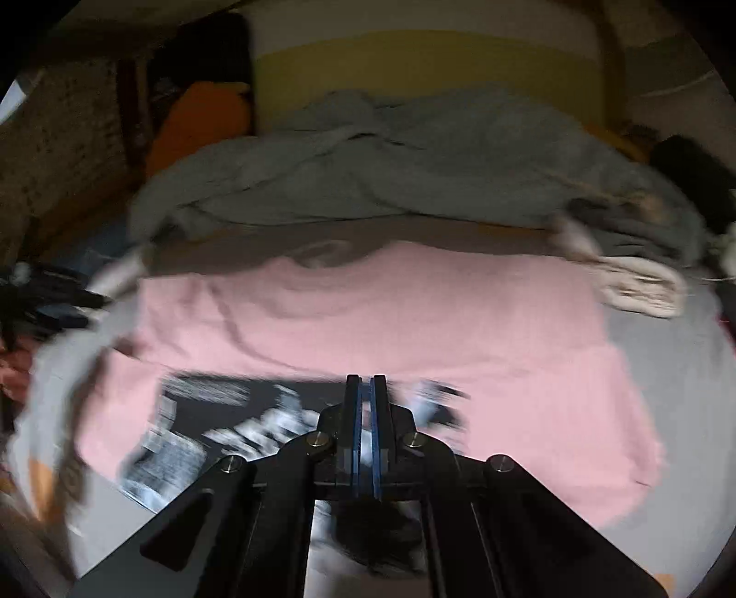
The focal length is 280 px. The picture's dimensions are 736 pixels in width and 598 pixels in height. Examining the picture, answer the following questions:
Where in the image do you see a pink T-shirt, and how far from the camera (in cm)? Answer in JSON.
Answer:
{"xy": [414, 317], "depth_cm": 26.0}

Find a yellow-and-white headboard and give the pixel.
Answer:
(423,60)

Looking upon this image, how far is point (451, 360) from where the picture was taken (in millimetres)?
215

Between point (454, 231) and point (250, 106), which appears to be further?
point (250, 106)

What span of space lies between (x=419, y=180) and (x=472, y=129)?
31.8 centimetres

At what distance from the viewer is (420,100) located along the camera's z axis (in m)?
0.686

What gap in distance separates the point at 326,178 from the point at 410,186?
0.173 metres

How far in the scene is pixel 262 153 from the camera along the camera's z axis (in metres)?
0.574

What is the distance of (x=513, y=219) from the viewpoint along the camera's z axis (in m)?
0.404

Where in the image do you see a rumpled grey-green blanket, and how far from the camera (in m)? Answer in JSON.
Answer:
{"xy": [414, 175], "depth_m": 0.444}

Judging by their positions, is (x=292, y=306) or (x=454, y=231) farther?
(x=454, y=231)

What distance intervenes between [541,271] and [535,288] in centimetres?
2.9

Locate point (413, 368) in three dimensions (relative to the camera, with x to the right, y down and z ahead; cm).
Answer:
(3.7, 4.5, 21.4)

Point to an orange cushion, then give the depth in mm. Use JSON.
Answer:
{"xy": [198, 120], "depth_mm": 674}

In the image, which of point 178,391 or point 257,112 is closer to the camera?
point 178,391

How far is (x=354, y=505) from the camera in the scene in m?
0.129

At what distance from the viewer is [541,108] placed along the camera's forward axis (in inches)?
19.76

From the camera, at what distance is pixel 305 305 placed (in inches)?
11.57

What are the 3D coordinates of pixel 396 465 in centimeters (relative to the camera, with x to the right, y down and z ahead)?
(0.9, 4.5, 7.2)

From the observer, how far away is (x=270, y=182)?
572mm

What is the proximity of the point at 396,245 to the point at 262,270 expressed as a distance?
18.2 cm
